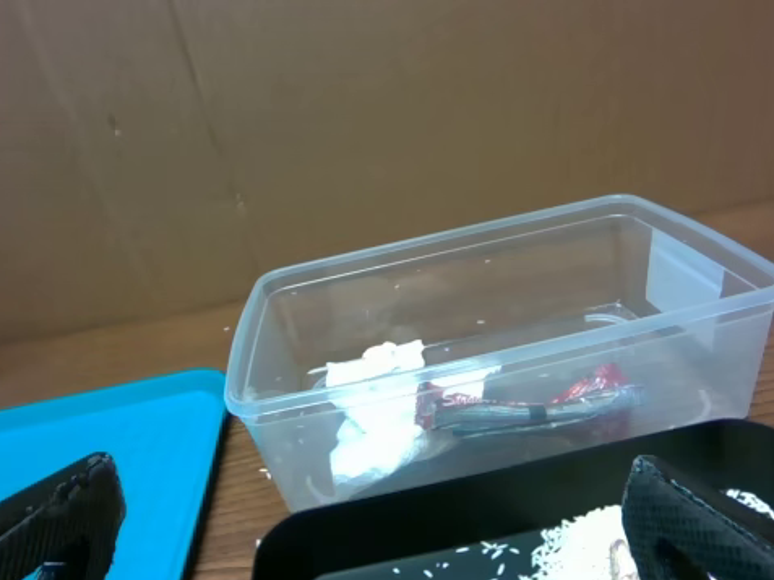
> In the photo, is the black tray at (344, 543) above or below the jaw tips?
The black tray at (344, 543) appears below the jaw tips in the photo.
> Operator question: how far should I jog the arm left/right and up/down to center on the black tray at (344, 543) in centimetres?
That's 1.4 cm left and 16.7 cm down.
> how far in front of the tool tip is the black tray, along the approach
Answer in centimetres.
About 12.6 cm, forward only.
